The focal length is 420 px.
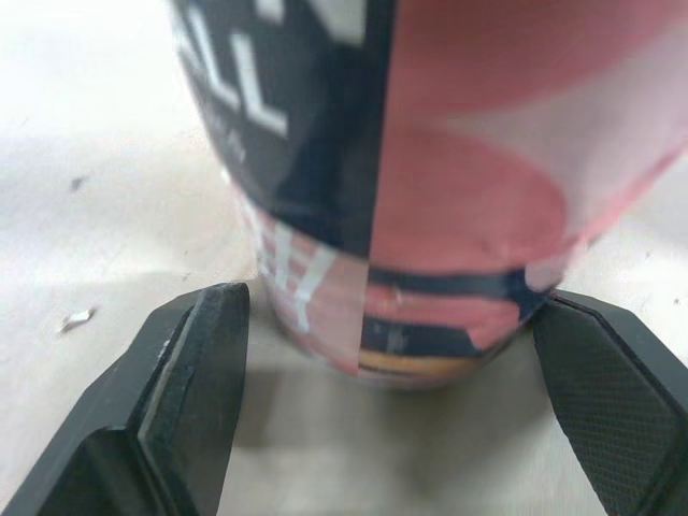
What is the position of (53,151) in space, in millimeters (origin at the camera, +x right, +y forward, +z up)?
(-87, 123, 32)

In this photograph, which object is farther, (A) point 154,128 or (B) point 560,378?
(A) point 154,128

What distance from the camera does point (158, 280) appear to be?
104mm

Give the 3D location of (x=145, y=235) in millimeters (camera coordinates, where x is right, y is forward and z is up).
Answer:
(-53, 110, 6)

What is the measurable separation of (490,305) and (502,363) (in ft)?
0.11

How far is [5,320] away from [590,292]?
141 millimetres

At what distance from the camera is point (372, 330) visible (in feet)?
0.23

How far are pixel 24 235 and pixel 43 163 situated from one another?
0.081ft

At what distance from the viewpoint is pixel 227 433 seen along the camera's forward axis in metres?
0.07

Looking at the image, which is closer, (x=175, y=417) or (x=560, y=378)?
(x=175, y=417)

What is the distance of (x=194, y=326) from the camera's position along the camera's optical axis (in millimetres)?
70

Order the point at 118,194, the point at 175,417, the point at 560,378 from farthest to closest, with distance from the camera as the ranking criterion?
1. the point at 118,194
2. the point at 560,378
3. the point at 175,417

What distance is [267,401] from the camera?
9.0cm

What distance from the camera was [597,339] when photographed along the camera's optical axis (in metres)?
0.07

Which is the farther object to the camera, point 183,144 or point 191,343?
point 183,144

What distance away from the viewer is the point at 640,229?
0.11 m

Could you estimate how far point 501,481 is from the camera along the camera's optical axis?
0.08 metres

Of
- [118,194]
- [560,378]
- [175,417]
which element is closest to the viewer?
[175,417]

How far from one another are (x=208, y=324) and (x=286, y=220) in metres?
0.03

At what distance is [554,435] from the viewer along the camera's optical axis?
8.8 centimetres

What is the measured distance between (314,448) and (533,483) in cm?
4.5

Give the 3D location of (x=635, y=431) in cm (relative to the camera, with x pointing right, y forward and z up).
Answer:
(4.5, 6.4, -2.7)

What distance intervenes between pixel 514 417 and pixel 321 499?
44 mm
